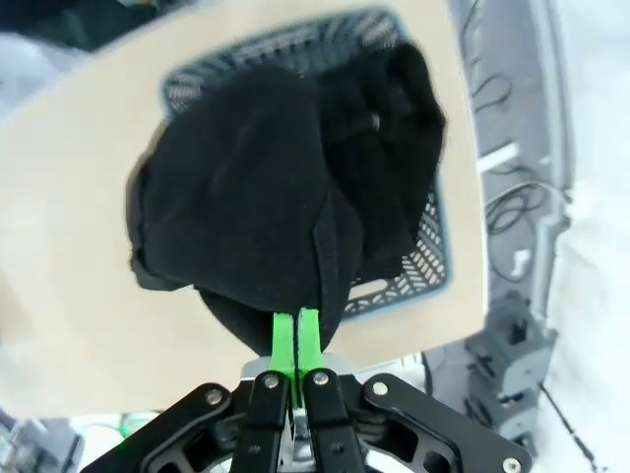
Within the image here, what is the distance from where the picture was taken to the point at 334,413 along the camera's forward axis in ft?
0.289

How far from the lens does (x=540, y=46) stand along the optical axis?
1165mm

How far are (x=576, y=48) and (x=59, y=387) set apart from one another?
6.615ft

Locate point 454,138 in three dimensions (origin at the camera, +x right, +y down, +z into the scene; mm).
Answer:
(182, -139, 429)

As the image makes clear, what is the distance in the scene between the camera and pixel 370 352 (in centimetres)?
58.0

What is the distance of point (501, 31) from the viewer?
1.141 m

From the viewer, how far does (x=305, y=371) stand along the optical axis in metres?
0.112

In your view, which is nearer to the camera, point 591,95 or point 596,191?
point 591,95

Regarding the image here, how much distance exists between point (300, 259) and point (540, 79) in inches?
64.86

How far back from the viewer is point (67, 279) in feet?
1.556

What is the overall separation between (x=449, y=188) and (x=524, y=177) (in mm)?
1266

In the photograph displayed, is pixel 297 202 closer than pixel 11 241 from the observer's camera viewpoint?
Yes

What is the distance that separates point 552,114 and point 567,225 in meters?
0.541

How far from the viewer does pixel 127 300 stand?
0.498 metres

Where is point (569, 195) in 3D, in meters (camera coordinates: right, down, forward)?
(1.210, -0.235, 1.385)

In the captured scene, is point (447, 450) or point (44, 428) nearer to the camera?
point (447, 450)

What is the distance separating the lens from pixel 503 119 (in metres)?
1.310

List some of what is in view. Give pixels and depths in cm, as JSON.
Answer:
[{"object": "basket", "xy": [413, 266], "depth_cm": 43.0}]
